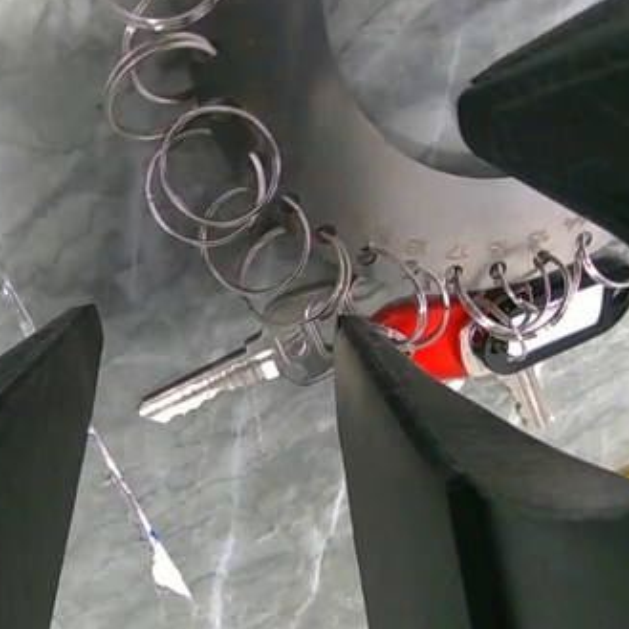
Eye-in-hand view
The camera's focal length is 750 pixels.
**Question:** tool tip to the red-tagged key @ (209, 387), distance please
Give it in inches. Number only.
**Answer:** 1.2

